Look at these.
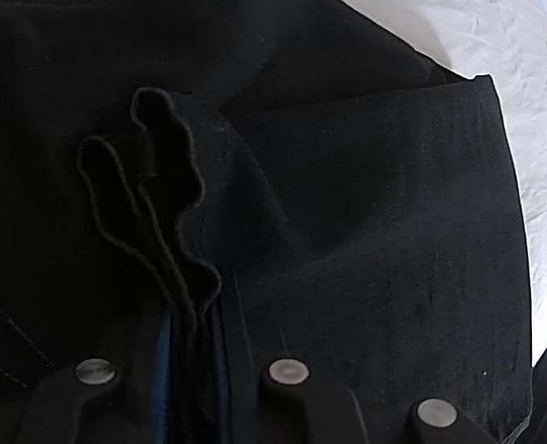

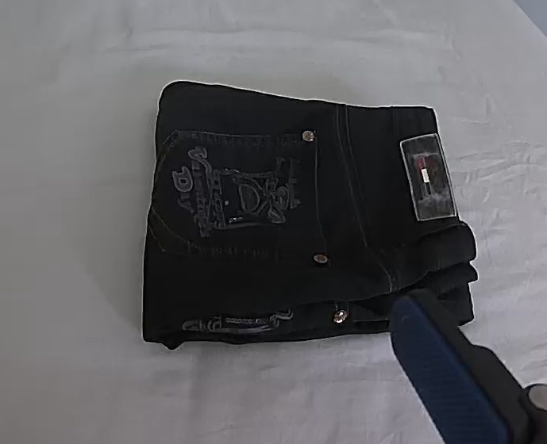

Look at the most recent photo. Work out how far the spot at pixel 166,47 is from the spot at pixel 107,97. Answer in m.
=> 0.110 m
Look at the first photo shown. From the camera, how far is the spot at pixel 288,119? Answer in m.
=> 0.184 m
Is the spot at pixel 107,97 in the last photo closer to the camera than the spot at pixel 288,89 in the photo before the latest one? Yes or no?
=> no
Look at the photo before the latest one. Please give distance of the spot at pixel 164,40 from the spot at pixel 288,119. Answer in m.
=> 0.057 m
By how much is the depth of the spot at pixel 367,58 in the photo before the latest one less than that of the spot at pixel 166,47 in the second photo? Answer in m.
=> 0.329 m
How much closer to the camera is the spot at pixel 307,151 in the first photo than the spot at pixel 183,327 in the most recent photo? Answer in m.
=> 0.138 m
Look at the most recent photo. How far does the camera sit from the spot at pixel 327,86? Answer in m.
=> 0.534 m
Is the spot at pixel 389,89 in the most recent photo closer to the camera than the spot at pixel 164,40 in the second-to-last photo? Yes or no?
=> no
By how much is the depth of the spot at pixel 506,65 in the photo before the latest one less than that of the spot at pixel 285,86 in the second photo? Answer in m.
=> 0.166 m
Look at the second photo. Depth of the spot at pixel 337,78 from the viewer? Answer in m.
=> 0.546 m
